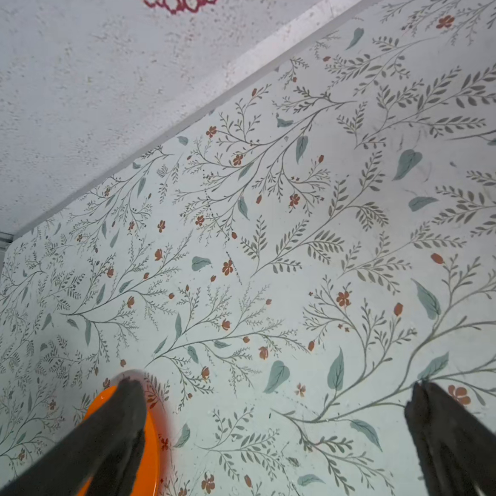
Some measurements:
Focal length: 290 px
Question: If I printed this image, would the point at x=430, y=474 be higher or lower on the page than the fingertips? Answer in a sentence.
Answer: In the image, the point at x=430, y=474 appears lower than the fingertips.

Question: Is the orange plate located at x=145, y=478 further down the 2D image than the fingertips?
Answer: Yes.

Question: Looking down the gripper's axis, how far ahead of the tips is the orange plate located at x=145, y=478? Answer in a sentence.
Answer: In the pointing direction, the distance still to close between the jaws and the orange plate located at x=145, y=478 is 10.3 cm.

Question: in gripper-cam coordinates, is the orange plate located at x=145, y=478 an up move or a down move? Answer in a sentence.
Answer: In the camera picture, the jaws need to travel toward the orange plate located at x=145, y=478 by going down.

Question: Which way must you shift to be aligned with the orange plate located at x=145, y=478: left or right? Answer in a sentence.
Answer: In the photo, the orange plate located at x=145, y=478 is found to the left of the gripper.

